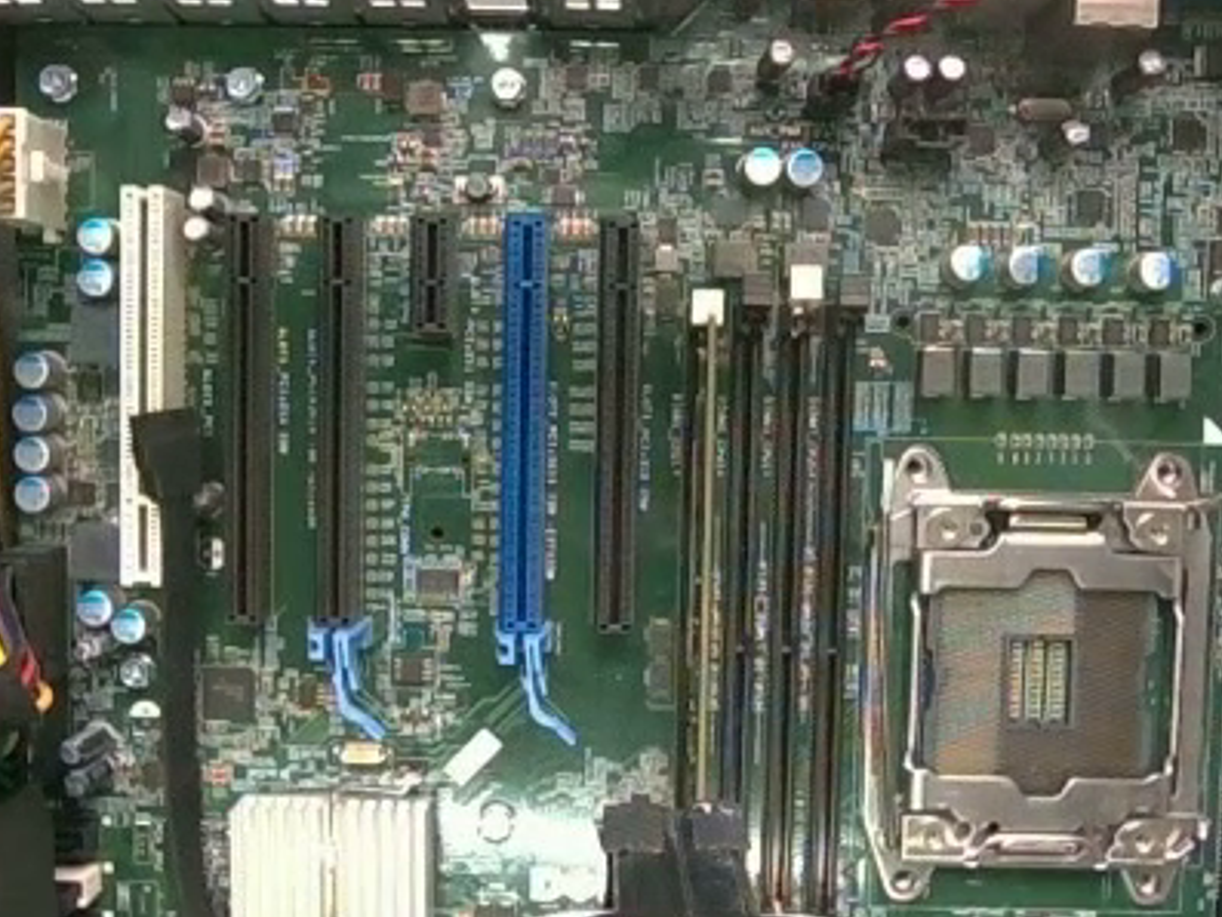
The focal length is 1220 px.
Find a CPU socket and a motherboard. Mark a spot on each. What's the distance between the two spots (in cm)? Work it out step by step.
CPU socket: at (1035, 696), depth ≈ 27.3 cm
Motherboard: at (721, 420), depth ≈ 27.2 cm
Offset across the image ≈ 9.5 cm
Depth offset = 27.3 − 27.2 = 0.1 cm
Straight-line distance = √(offset across the image² + depth offset²) = √(9.5² + 0.1²) = 9.5 cm
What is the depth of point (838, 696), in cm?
27.1
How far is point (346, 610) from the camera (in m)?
0.27
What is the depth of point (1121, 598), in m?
0.27
